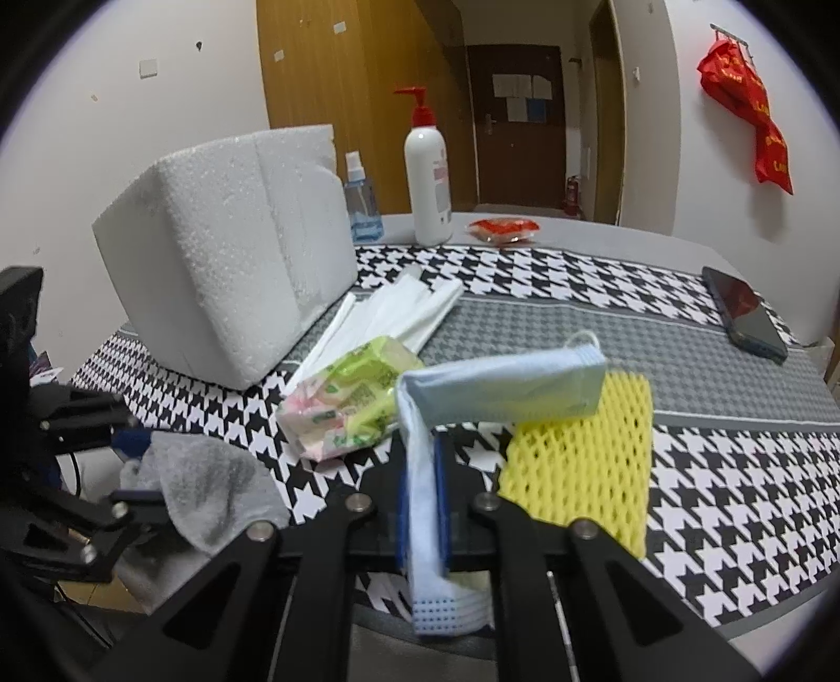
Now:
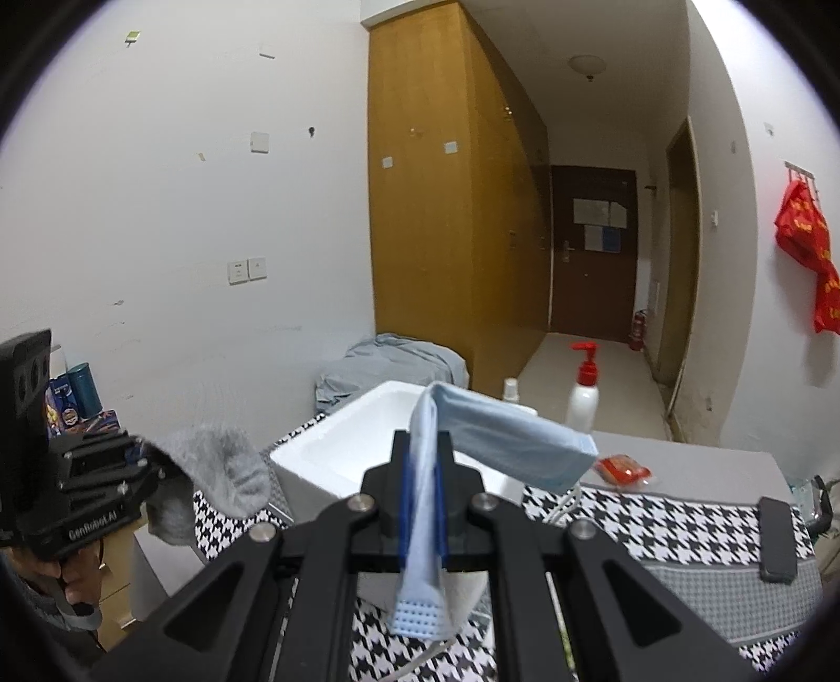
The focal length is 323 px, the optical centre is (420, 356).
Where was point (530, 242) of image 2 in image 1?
[444, 113]
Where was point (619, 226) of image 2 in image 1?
[544, 97]
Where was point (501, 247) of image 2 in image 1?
[406, 114]
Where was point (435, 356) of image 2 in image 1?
hidden
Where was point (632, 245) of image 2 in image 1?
[559, 115]
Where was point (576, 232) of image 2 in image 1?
[497, 105]
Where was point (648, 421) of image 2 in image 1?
hidden
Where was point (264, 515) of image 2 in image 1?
[134, 344]
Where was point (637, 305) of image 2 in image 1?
[569, 171]
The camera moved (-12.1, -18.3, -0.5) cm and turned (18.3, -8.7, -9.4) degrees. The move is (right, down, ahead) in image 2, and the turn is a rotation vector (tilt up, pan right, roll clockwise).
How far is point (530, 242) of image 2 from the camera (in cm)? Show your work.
In image 1: (444, 113)
Lens distortion: too large to triangulate
Depth ≈ 241.8 cm
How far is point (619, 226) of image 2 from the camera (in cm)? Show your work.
In image 1: (544, 97)
Lens distortion: too large to triangulate
Depth ≈ 291.3 cm
